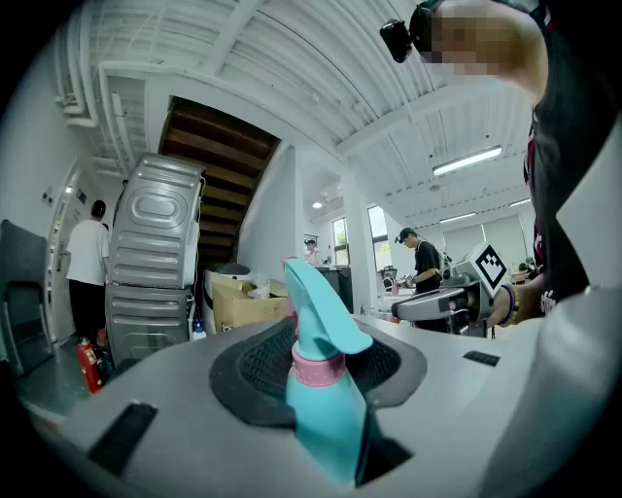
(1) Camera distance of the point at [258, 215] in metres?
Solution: 2.05 m.
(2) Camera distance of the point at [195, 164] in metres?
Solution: 0.81 m.
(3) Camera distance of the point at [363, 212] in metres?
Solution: 1.87 m.
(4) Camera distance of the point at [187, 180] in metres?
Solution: 0.76 m.
